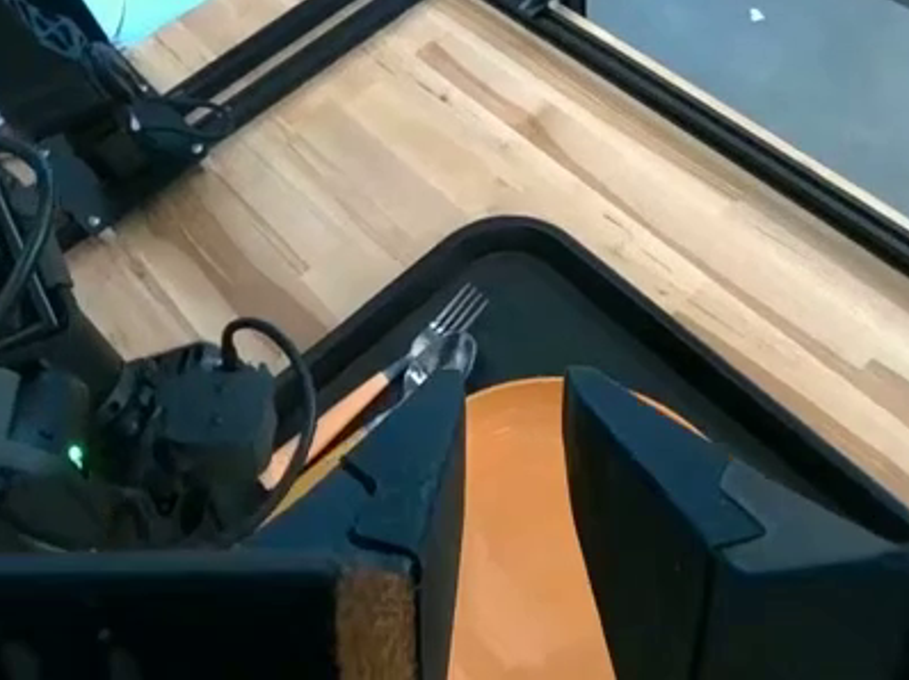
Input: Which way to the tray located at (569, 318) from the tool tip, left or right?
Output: Right, as far as I can tell.
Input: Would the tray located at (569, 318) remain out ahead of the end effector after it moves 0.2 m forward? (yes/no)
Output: yes
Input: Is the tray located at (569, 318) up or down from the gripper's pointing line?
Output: Shift down.
